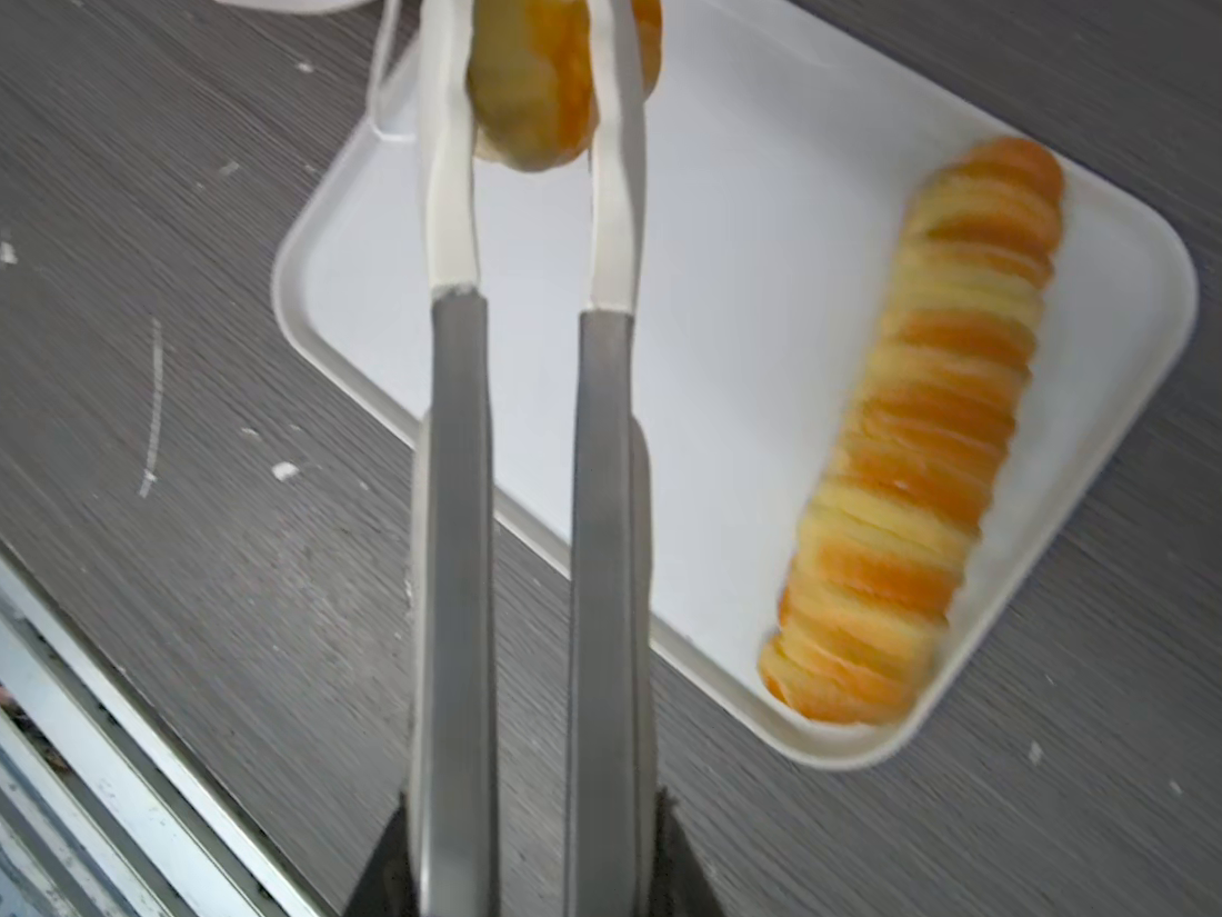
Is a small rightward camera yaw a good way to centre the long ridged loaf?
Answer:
yes
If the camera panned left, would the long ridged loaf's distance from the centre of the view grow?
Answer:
yes
